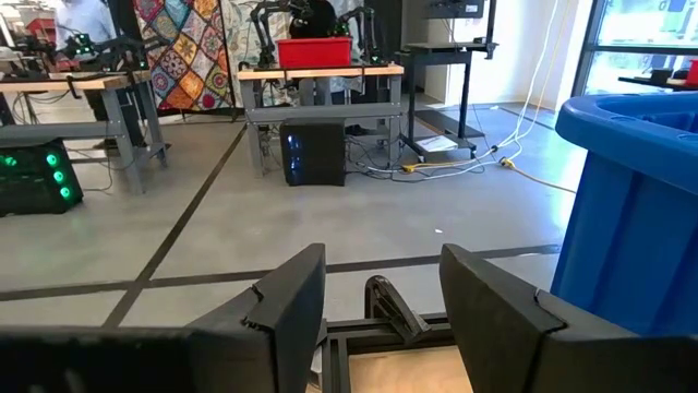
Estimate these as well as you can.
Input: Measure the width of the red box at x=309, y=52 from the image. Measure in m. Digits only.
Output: 0.19
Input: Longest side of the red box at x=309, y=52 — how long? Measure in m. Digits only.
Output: 0.52
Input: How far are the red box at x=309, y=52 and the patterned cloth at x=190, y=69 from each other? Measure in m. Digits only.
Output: 2.75
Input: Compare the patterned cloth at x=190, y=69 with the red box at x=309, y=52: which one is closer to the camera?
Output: red box
